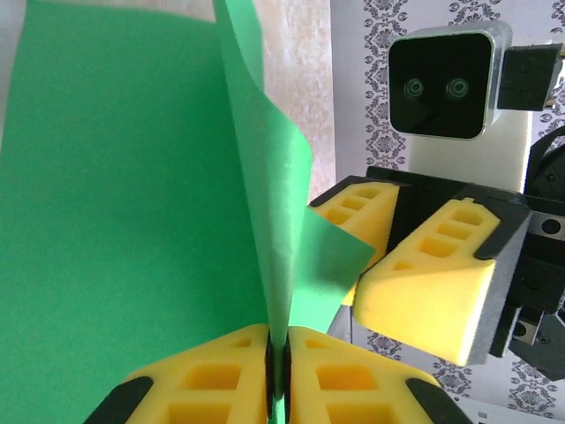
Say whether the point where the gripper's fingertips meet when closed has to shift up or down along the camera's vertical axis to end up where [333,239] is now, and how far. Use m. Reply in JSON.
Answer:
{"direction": "up", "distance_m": 0.026}

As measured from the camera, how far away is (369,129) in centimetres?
63.0

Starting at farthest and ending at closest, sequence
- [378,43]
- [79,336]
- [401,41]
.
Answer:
[378,43]
[79,336]
[401,41]

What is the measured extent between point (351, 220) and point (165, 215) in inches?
3.88

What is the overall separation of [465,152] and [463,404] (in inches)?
26.01

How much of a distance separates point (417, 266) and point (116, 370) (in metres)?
0.15

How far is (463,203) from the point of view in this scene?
12.7 cm

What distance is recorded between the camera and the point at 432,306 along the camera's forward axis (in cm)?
9.7

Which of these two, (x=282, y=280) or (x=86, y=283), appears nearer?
(x=282, y=280)

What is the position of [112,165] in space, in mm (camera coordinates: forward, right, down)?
(175, -83, -25)

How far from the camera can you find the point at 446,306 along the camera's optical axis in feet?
0.32

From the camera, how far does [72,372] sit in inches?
6.38

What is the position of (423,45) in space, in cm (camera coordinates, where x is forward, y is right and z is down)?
(13.8, 5.9, -6.8)

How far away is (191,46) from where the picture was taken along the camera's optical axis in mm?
201

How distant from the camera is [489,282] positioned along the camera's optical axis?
0.10m

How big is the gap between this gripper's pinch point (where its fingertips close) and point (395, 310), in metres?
0.03

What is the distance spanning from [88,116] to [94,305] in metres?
0.09

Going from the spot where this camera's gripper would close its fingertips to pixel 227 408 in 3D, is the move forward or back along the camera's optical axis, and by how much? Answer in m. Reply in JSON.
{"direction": "back", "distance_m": 0.038}

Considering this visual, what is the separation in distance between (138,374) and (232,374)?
1.8 centimetres

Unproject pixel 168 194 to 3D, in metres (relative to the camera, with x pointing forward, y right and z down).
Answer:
(0.181, -0.057, -0.011)

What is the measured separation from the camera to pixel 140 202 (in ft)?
0.58

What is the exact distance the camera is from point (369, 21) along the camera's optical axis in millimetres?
587

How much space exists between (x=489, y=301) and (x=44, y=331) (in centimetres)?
18.0

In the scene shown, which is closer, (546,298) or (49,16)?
(546,298)

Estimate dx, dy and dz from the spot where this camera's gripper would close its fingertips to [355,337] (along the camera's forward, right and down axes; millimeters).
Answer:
(660, 170, 233)

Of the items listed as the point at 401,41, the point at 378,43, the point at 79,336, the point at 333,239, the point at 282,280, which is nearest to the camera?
the point at 282,280

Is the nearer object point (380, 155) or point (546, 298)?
point (546, 298)
